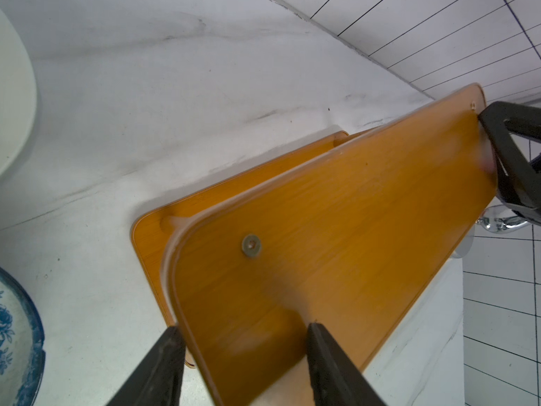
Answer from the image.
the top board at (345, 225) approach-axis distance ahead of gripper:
1 inch
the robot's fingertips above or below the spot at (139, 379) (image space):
above
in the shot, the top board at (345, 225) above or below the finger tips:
above
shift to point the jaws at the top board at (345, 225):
2 inches right, then 1 inch up
